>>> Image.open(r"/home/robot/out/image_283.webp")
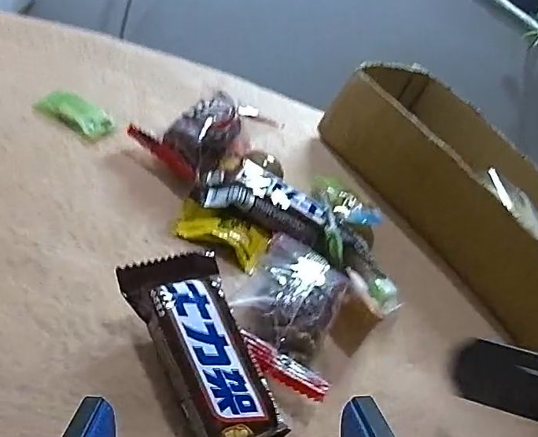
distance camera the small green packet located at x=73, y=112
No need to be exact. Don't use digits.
Twenty-five centimetres.
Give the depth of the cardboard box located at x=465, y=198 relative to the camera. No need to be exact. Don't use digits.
Twenty-nine centimetres.
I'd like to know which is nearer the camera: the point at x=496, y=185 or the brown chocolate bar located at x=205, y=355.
The brown chocolate bar located at x=205, y=355.
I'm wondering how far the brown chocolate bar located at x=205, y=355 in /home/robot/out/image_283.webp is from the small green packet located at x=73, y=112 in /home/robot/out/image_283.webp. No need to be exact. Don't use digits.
Seventeen centimetres.
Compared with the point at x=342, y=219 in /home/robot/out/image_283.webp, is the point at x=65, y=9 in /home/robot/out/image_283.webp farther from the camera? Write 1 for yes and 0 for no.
1
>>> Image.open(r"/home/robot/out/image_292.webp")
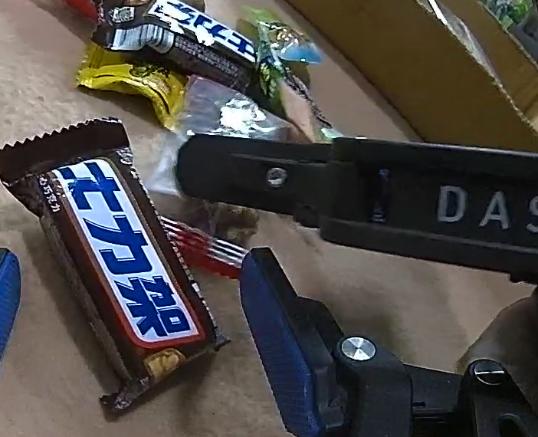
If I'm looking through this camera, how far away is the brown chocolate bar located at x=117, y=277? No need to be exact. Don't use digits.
Eleven centimetres.
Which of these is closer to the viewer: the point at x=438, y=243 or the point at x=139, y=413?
The point at x=438, y=243.
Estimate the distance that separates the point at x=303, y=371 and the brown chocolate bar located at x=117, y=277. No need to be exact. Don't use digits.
Five centimetres.
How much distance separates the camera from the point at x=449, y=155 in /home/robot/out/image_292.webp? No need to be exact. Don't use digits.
Eight centimetres.
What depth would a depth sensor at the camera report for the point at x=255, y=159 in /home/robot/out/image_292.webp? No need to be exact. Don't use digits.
Twelve centimetres.
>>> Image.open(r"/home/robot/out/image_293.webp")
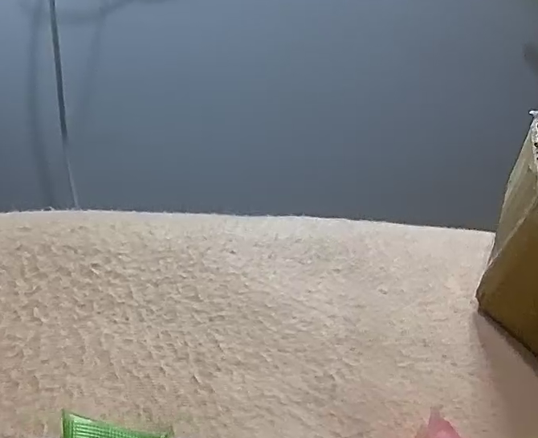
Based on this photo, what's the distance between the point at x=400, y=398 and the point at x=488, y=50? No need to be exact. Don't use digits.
Sixty-six centimetres.
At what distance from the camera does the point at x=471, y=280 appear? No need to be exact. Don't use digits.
Twenty-two centimetres.
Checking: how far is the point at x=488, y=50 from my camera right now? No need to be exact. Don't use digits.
Sixty-five centimetres.
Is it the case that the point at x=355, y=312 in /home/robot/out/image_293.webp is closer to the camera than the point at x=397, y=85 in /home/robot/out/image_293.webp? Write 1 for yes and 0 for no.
1
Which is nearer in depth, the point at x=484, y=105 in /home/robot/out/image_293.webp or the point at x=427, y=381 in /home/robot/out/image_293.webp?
The point at x=427, y=381 in /home/robot/out/image_293.webp.
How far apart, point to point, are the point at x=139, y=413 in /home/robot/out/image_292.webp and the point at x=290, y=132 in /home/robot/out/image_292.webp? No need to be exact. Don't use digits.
Twelve centimetres.
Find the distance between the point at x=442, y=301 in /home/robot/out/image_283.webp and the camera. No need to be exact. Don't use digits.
Twenty-eight centimetres.
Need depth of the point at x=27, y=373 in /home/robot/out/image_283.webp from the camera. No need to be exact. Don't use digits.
Fourteen centimetres.
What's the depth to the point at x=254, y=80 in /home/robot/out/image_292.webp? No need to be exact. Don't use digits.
Nineteen centimetres.
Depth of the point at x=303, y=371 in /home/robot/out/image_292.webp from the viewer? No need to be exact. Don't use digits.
Eight centimetres.
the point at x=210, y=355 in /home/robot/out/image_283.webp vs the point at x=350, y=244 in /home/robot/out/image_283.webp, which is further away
The point at x=350, y=244 in /home/robot/out/image_283.webp.
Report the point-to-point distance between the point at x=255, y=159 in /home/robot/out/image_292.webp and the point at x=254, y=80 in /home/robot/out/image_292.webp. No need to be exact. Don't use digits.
Eight centimetres.
